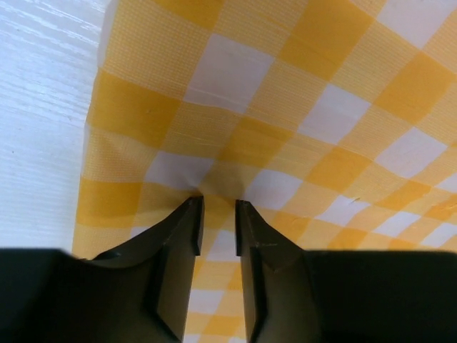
I need to line up with the yellow-and-white checked cloth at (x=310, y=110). How far sideways? Right by 4.1 centimeters.
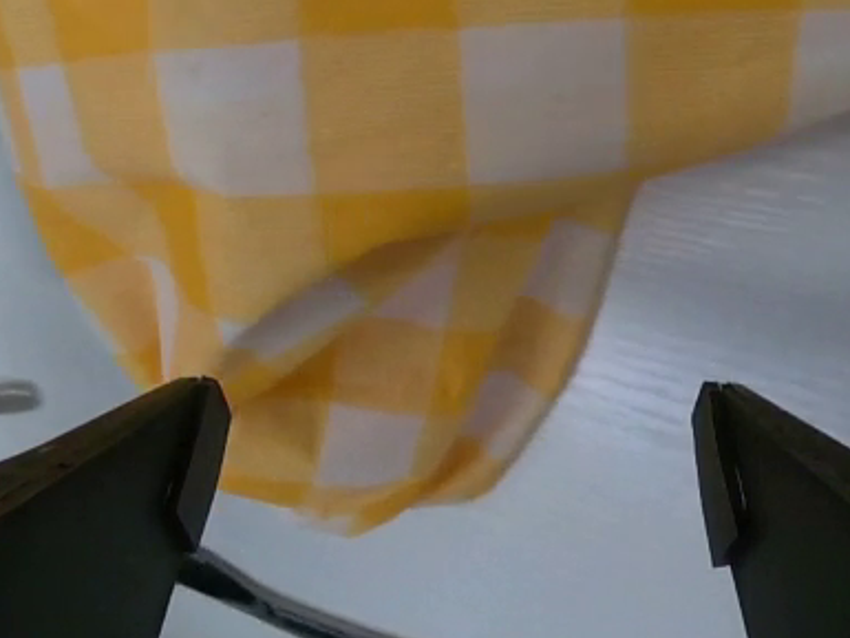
I need to line up with the cloth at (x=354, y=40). How far sideways? Left by 1.7 centimeters.
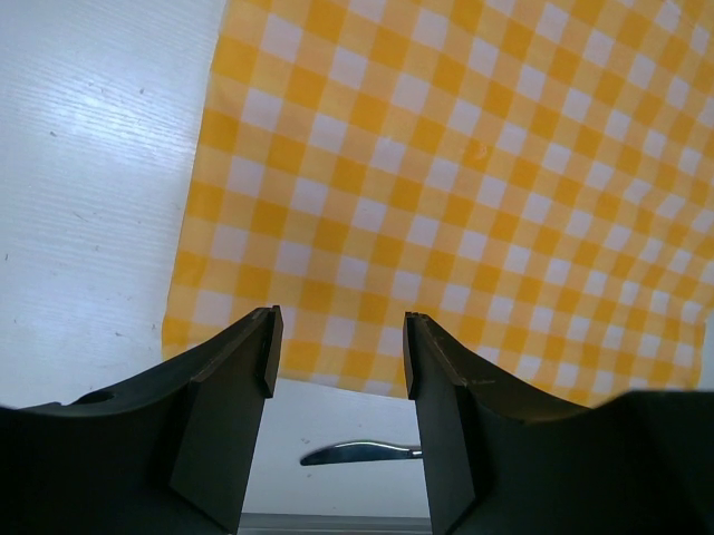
I need to line up with the cloth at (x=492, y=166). How far sideways? Right by 12.3 centimeters.
